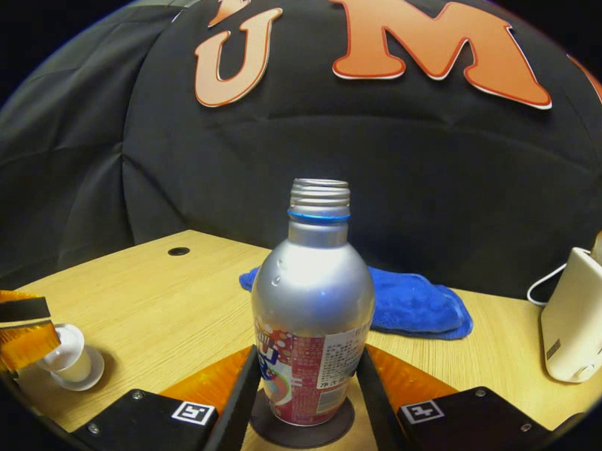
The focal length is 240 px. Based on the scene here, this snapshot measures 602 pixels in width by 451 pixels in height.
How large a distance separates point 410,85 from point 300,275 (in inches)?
13.92

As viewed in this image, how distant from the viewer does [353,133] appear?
35.2cm

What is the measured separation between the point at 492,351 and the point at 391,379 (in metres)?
0.254

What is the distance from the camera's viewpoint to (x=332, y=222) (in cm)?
9.2

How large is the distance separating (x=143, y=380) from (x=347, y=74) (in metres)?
0.556

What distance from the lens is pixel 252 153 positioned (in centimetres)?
47.0

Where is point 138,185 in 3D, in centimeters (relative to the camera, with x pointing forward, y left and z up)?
(73.9, 61.1, 18.9)

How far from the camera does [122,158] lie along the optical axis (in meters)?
0.729

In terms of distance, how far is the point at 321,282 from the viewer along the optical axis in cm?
8.8

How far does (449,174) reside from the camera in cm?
29.6

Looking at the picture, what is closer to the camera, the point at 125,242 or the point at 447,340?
the point at 447,340

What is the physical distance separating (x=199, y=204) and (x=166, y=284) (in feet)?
1.000

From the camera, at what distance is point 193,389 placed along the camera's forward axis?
0.079m

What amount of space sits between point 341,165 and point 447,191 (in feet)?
0.586

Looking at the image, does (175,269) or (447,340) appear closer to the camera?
(447,340)

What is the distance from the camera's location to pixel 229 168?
519mm

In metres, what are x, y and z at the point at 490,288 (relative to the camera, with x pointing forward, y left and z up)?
(0.322, -0.349, -0.120)

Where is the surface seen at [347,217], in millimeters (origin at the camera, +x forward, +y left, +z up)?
(97, -19, 4)

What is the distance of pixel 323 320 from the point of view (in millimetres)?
85

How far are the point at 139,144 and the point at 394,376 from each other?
37.71 inches

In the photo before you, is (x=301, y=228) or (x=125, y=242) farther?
(x=125, y=242)

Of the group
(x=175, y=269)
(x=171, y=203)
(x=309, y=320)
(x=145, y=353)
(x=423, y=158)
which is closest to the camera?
(x=309, y=320)

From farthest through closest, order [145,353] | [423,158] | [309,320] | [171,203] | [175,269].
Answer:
[171,203] > [175,269] > [423,158] > [145,353] > [309,320]
